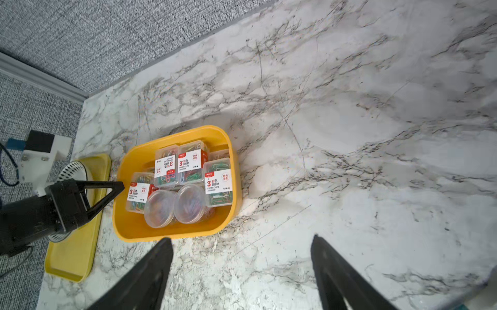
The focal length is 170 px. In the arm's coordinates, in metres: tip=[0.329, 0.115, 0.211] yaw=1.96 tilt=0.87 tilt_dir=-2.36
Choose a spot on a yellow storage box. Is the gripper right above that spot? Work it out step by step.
Yellow storage box: at (129, 225)
Where the gripper would land: (295, 227)
Offset right in the picture ≈ -0.286 m
Offset up in the picture ≈ -0.005 m
Picture right, in the arm's axes = (cos(yaw), sin(yaw)) = (cos(1.96), sin(1.96)) = (-0.379, 0.925)
Picture up, in the arm's axes = (-sin(yaw), cos(yaw)) = (-0.925, -0.379)
Move = offset right × picture right + offset up × picture up = -0.286 × (-0.379, 0.925) + (-0.005) × (-0.925, -0.379) = (0.113, -0.263) m
New position = tip + move = (0.329, 0.115) + (0.113, -0.263) = (0.442, -0.148) m
Distance to move = √(0.113² + (-0.263)²) = 0.286 m
Lined up (within 0.02 m)? 0.286 ≥ 0.02, so no
